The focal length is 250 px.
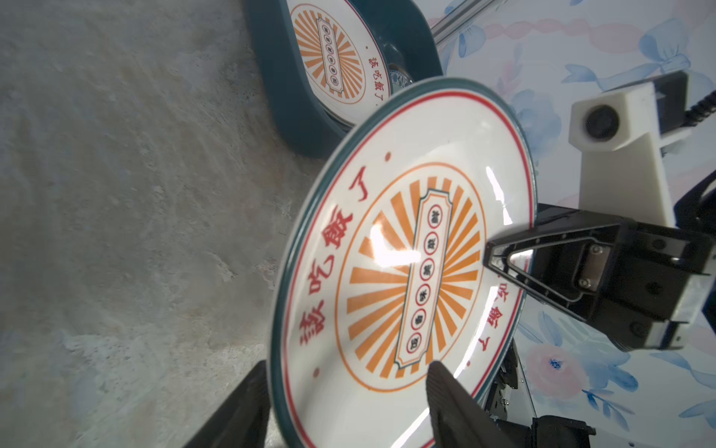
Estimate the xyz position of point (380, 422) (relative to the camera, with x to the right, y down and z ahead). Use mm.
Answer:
(14, 86, 121)

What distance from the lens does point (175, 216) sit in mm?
175

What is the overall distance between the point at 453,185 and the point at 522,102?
606 millimetres

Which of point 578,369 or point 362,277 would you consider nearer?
point 362,277

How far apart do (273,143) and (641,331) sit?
0.297 meters

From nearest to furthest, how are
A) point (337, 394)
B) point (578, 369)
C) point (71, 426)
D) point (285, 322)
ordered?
1. point (285, 322)
2. point (337, 394)
3. point (71, 426)
4. point (578, 369)

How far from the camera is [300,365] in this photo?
82 millimetres

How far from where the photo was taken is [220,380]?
0.175 meters

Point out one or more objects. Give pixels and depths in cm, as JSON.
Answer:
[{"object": "dark teal plastic bin", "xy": [306, 116], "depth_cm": 20.5}]

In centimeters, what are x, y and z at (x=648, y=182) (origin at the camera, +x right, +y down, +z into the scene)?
(18.0, -2.7, 15.2)

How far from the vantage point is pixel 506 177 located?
0.150 meters

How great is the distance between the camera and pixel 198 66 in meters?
0.207

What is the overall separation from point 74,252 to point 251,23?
0.726ft

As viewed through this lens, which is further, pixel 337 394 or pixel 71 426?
pixel 71 426

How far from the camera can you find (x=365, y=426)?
11.1 centimetres

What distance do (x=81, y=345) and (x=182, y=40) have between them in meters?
0.211

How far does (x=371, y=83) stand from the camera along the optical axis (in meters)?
0.336

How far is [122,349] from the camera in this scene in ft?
0.470
